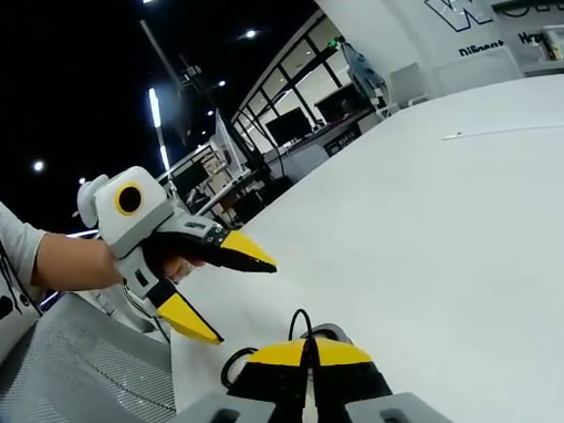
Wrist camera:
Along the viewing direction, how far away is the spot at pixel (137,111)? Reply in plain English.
Roughly 110.9 in from the viewpoint.
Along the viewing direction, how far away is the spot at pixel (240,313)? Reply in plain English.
Roughly 10.6 in from the viewpoint.
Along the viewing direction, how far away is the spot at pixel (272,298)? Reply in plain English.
Roughly 10.2 in from the viewpoint.
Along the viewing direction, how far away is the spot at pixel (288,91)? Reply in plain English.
Roughly 157.0 in from the viewpoint.
